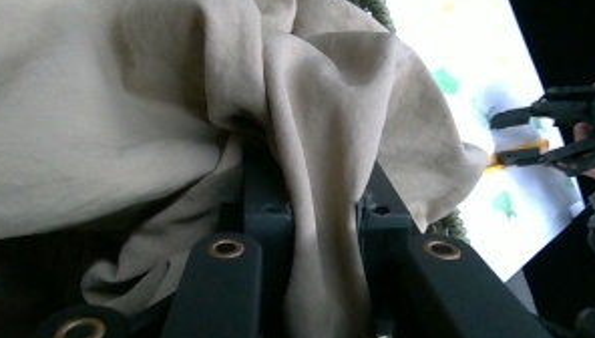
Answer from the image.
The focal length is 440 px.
Operator: which is deeper the point at (x=425, y=129) or the point at (x=545, y=172)
Options: the point at (x=425, y=129) | the point at (x=545, y=172)
Robot: the point at (x=545, y=172)
Operator: Tell me how far into the scene the point at (x=340, y=306) sits, measured from the camera.
Options: 78 mm | 497 mm | 269 mm | 145 mm
Robot: 78 mm
Operator: The point at (x=485, y=184) is how far from the camera?
Options: 1225 mm | 457 mm | 748 mm | 2007 mm
Robot: 457 mm
Operator: Need depth of the point at (x=294, y=210) from the camera.
Options: 83 mm | 24 mm | 45 mm
Robot: 83 mm
Operator: How far back from the lens is the point at (x=248, y=85)?
Options: 154 mm | 91 mm | 54 mm | 32 mm
Robot: 91 mm
Operator: For this image, determine the depth of the point at (x=473, y=115).
Options: 1021 mm | 478 mm | 1492 mm | 698 mm
Robot: 478 mm
